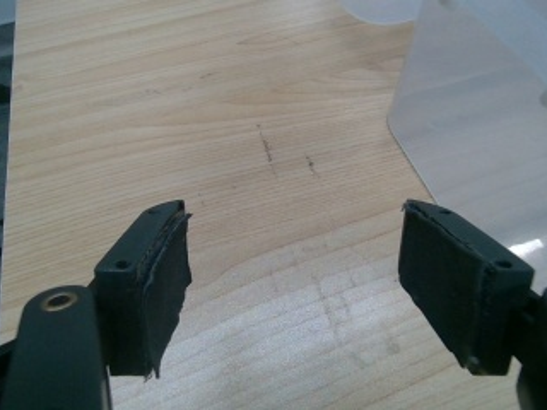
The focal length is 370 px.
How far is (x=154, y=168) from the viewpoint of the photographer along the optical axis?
0.693ft

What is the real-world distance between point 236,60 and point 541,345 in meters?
0.24

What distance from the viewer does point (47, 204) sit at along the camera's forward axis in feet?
0.66

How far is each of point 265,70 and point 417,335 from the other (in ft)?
0.61

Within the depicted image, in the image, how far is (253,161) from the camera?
0.21m

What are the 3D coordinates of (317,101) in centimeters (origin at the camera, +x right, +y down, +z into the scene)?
(2.7, -6.6, 23.6)

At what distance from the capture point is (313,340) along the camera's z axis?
0.532 feet

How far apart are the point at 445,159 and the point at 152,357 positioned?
6.32 inches

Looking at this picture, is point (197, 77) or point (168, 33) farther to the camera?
point (168, 33)

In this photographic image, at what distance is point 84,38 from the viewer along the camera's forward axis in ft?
0.90

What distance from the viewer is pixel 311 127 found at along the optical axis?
225 millimetres

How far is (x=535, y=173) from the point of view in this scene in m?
0.14

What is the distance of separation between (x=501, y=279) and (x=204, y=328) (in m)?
0.13

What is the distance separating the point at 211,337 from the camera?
0.536 feet

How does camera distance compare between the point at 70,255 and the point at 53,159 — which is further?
the point at 53,159

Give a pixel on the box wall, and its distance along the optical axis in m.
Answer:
(493, 135), 0.149 m

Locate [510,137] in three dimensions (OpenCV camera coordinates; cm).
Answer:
(8.8, -2.5, 14.1)

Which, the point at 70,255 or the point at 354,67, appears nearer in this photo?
the point at 70,255
